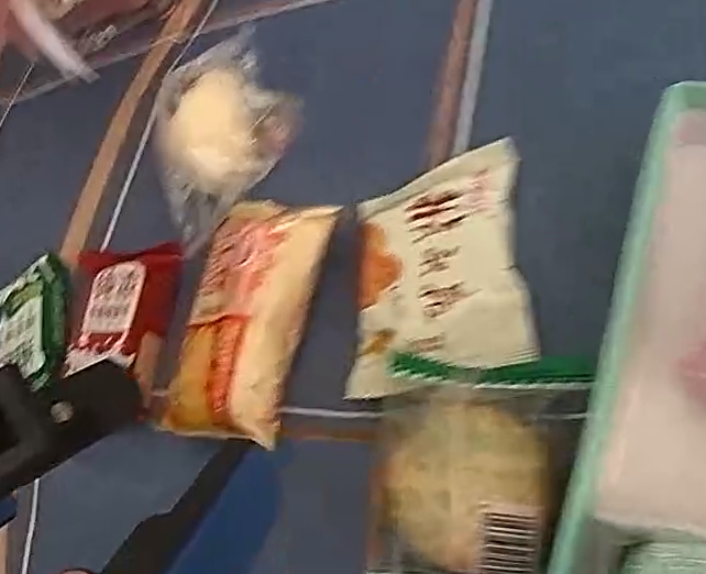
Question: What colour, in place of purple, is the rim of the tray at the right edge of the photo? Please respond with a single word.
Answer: Green

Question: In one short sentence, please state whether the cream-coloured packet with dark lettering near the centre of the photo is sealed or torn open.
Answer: The packet appears to be sealed.

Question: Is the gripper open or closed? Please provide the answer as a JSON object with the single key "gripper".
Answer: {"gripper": "open"}

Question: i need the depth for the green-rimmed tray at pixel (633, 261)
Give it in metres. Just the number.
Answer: 0.185

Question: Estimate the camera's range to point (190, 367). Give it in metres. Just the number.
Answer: 0.248

